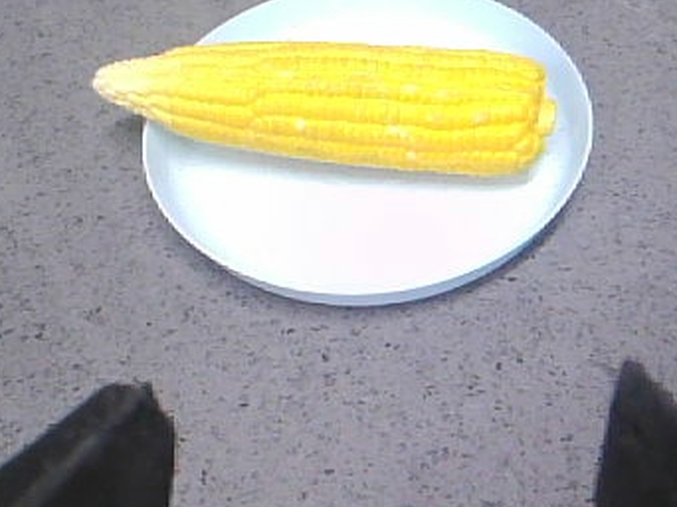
> How far into the scene is the spot at x=325, y=357, counting from the camera? Report lengths in m. No need to be exact. Answer in JSON.
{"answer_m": 0.35}
> Give me the direct distance from the spot at x=222, y=448 to the spot at x=270, y=284. Report lengths in m. No need to be exact. Answer in JSON.
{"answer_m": 0.06}
> Work out how far the spot at x=608, y=302 is from the camera's viewpoint. Report lengths in m. No need to be exact. Answer in JSON.
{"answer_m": 0.35}
> Taking 0.65 m as the threshold, is the spot at x=361, y=387 beyond it from the camera? Answer in JSON.
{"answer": false}
> If you measured straight from the spot at x=264, y=70 to the spot at x=325, y=357 with a ruler, what would you get? Report lengths in m. No need to be exact. Answer in JSON.
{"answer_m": 0.11}
> I'm wondering how far the spot at x=608, y=302 is from the spot at x=361, y=387. Report lengths in m. No need to be exact. Answer in JSON.
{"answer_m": 0.10}
